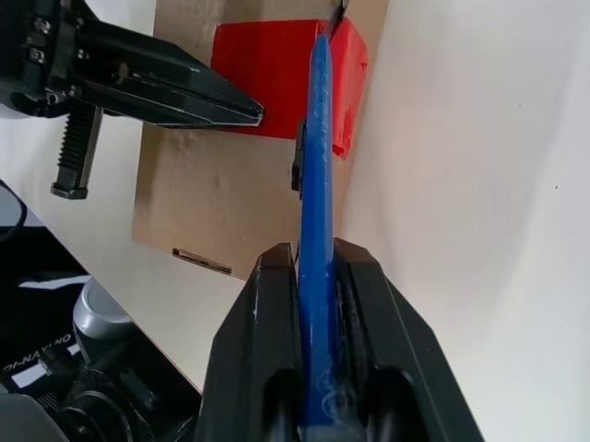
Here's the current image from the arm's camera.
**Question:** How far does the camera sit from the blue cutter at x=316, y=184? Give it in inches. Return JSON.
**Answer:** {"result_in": 3.4}

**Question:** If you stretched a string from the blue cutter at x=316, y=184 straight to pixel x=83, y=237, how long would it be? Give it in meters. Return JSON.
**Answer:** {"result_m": 0.274}

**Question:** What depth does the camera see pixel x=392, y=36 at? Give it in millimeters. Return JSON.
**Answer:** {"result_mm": 183}

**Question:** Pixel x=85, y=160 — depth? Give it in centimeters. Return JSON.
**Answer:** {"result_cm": 16.2}

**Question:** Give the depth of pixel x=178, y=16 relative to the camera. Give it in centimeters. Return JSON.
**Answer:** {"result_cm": 16.5}

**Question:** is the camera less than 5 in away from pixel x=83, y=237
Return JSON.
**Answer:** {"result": false}

